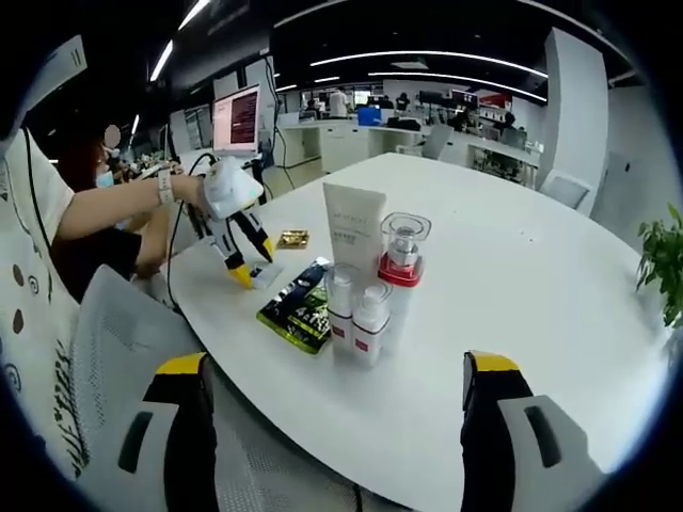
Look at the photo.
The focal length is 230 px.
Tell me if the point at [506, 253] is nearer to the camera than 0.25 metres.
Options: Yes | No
No

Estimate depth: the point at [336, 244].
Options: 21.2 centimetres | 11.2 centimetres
21.2 centimetres

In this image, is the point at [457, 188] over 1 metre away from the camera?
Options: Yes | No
No

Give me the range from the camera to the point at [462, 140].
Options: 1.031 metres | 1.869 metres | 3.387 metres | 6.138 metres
1.869 metres

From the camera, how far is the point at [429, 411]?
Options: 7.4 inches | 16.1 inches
7.4 inches

